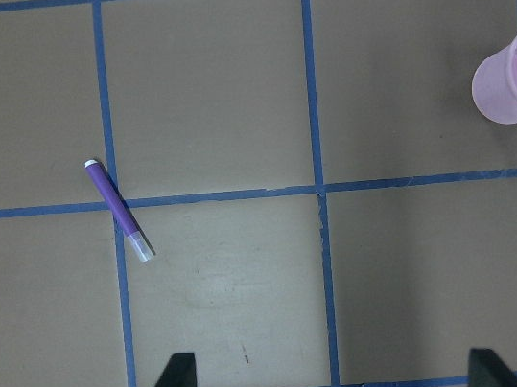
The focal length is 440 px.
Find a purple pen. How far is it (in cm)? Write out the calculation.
Pixel: (95, 170)
Opposite edges: (90, 160), (148, 258)
Apparent size = √((148 − 90)² + (258 − 160)²) = 114 px
Real size ≈ 13.3 cm
Depth = focal length × real size / apparent size = 440 × 13.3 / 114 = 51.3 cm
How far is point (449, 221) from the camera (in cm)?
52.0
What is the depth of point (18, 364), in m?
0.539
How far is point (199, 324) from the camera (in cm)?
53.2
